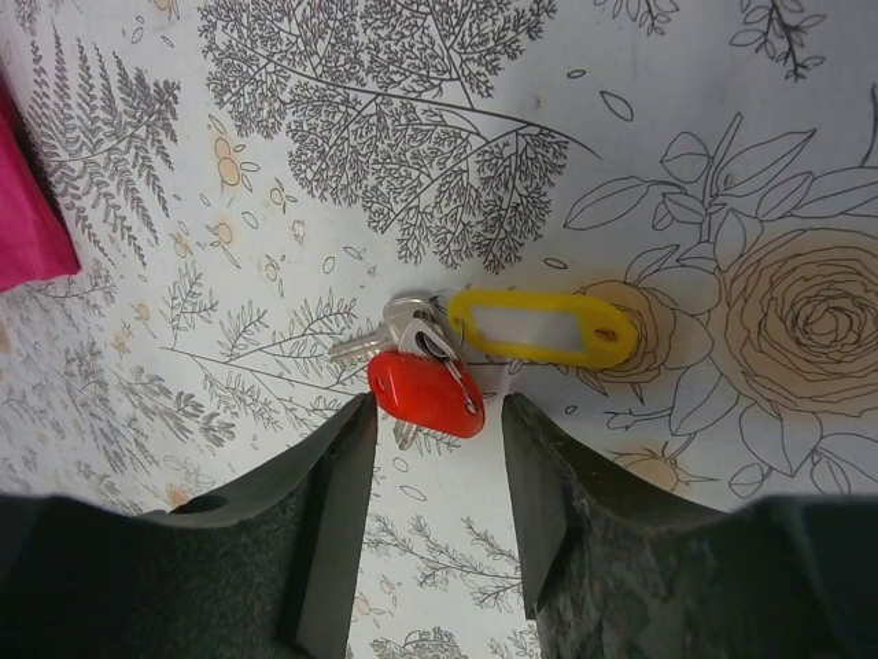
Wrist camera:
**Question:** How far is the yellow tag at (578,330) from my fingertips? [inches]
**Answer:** 1.7 in

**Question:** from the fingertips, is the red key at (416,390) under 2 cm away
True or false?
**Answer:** True

